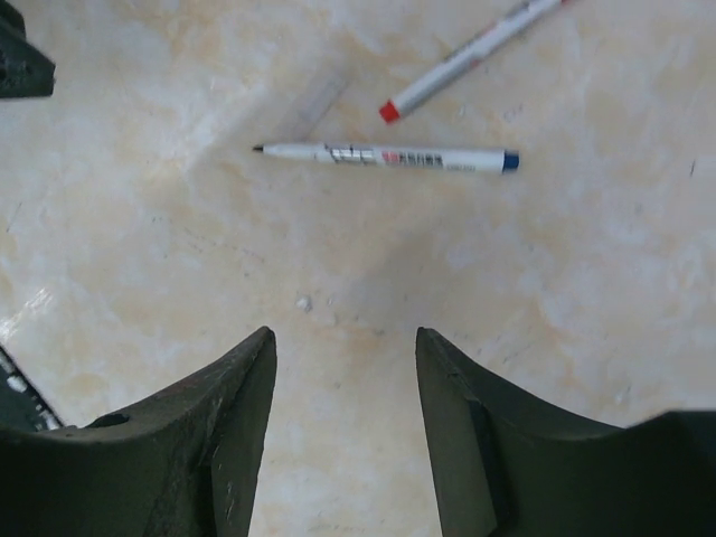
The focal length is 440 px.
(1) Looking at the image, is the bright red cap at <388, 112> situated on the gripper's left or right?
Solution: right
(2) Guess how far the bright red cap at <388, 112> is from the lens.
Solution: 217 millimetres
